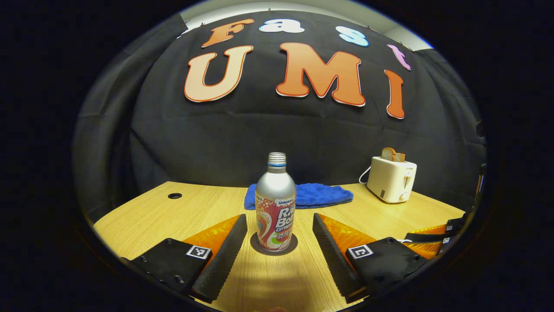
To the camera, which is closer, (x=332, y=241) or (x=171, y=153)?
(x=332, y=241)

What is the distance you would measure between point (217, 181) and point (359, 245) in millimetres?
533

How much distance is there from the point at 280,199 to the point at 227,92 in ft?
1.52

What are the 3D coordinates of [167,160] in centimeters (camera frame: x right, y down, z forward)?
(-48.7, 0.7, 47.6)

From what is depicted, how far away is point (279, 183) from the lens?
169 mm

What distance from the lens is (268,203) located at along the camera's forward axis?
0.549 ft

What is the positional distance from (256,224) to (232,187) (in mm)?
272

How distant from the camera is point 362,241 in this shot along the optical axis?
75 millimetres

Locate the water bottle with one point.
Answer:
[275, 203]

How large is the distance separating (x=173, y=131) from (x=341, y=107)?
684 mm

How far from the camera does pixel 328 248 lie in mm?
87

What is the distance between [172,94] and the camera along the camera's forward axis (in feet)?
1.37

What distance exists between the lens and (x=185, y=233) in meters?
0.20

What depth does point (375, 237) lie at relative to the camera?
0.629ft

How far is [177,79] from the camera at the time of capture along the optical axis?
0.41 meters

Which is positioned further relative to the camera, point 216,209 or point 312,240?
point 216,209

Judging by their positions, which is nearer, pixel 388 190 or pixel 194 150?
pixel 388 190

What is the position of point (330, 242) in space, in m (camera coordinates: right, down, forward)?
(0.043, 0.076, 0.086)
